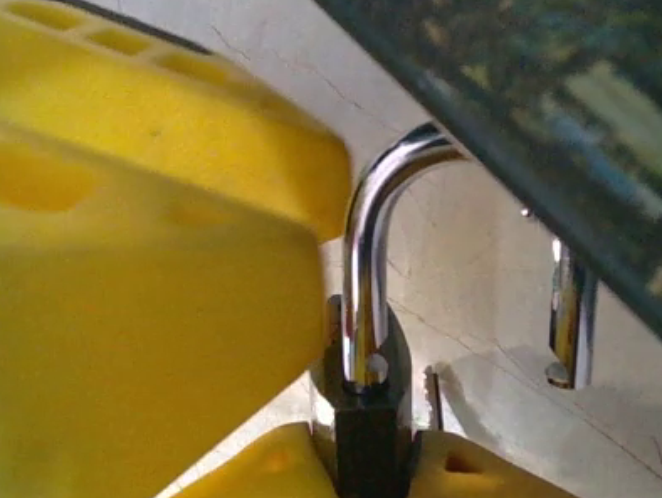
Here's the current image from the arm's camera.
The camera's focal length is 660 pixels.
How much farther the surface at 350,402 is than the surface at 83,293 from the camera: 27 mm.
Weighing the surface at 399,386 against the surface at 474,377 for camera distance, the nearer is the surface at 399,386.
Along the camera's viewing axis, the surface at 550,426 is 118 mm out.
The distance from the camera to the surface at 583,458 is 114 mm.
